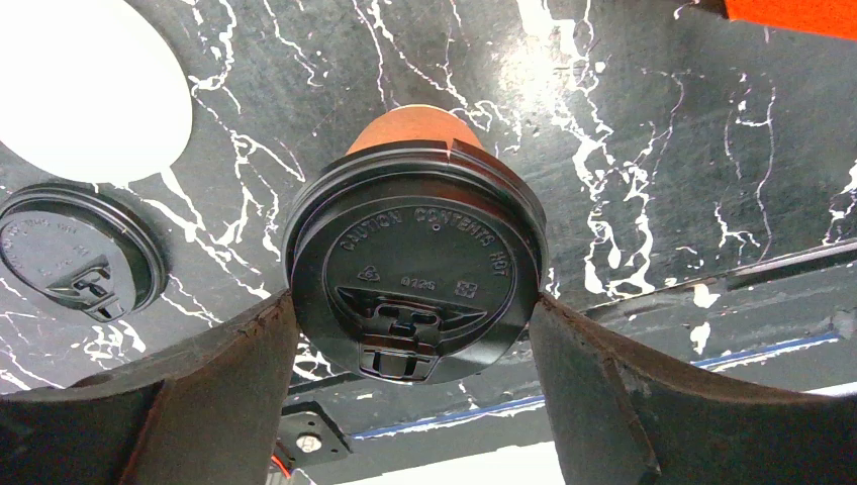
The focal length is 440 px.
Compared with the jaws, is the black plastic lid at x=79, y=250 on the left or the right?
Left, no doubt.
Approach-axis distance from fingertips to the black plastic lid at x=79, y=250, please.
The black plastic lid at x=79, y=250: 6.6 centimetres.
